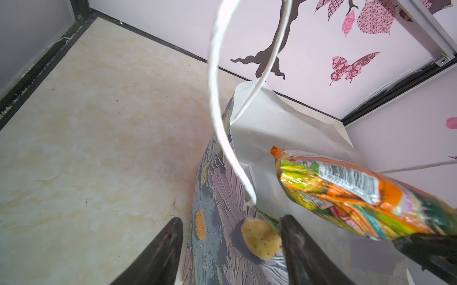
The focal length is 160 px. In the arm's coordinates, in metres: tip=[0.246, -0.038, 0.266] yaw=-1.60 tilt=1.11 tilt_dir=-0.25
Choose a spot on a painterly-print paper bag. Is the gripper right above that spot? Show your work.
Painterly-print paper bag: pixel (221, 261)
Where the gripper would land: (170, 244)
Offset right in the picture ≈ 0.013 m
Offset up in the picture ≈ -0.017 m
Picture right, in the arm's axes = (cos(yaw), sin(yaw)) = (cos(-1.60), sin(-1.60)) = (-0.029, -1.000)
Picture up, in the arm's axes = (-sin(yaw), cos(yaw)) = (1.000, -0.029)
Move = offset right × picture right + offset up × picture up = 0.013 × (-0.029, -1.000) + (-0.017) × (1.000, -0.029) = (-0.017, -0.013) m
Target = tip + move = (0.246, -0.038) + (-0.017, -0.013) = (0.229, -0.051) m
Length of the move = √((-0.017)² + (-0.013)²) = 0.021 m
Lined up (within 0.02 m)? 0.021 ≥ 0.02, so no
